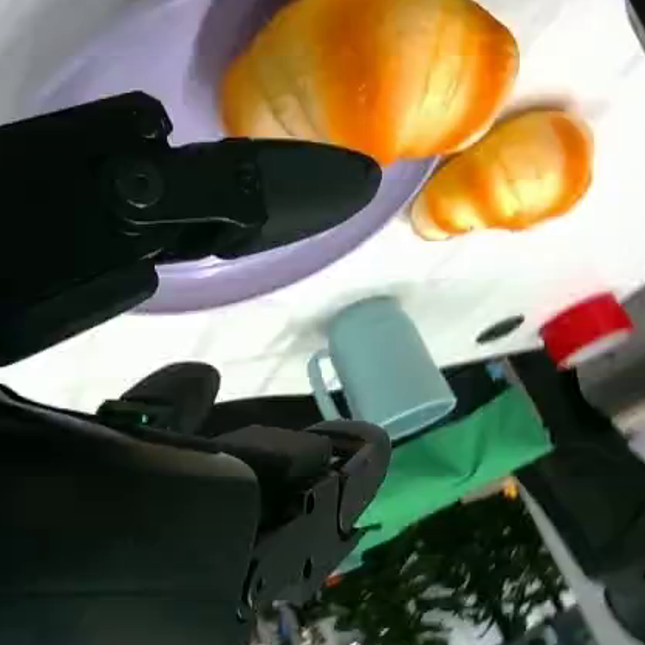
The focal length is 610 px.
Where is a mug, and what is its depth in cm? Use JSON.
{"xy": [393, 385], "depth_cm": 44.3}
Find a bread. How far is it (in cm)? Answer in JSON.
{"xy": [525, 174], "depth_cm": 31.7}
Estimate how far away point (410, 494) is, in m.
1.012
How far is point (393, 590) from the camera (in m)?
4.432
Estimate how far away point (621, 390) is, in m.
1.926
